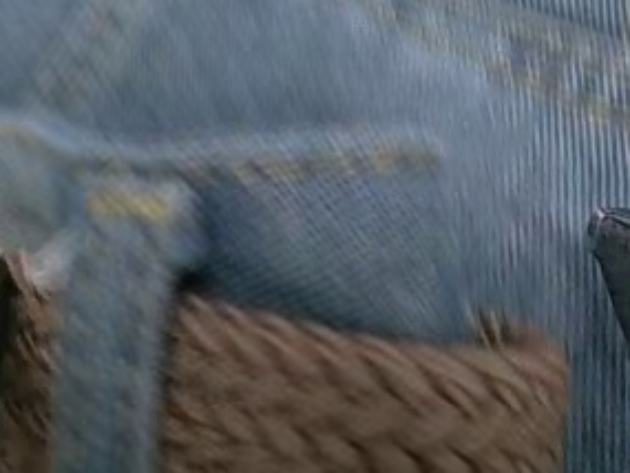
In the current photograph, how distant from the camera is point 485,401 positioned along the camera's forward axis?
3.57 inches

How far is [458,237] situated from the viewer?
0.103 m

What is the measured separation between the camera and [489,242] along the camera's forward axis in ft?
0.342

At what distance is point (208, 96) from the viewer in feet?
0.363

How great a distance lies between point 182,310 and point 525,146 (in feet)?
0.155

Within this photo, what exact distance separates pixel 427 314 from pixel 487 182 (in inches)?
0.74

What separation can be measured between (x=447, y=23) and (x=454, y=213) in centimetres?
2.6

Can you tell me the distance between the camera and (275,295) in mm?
97

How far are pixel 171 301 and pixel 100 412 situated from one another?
0.013 m

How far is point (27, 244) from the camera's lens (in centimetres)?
10.2

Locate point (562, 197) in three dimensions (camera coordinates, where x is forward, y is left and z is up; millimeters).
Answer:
(107, -29, 5)

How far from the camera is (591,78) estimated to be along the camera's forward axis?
0.110 m

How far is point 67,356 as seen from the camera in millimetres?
88

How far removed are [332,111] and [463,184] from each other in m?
0.019

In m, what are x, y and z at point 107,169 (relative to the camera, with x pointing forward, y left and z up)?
(0.102, 0.025, 0.008)

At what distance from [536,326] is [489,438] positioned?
0.018m

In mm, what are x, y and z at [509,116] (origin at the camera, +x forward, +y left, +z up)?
(109, -24, 15)

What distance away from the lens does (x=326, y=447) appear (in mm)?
85
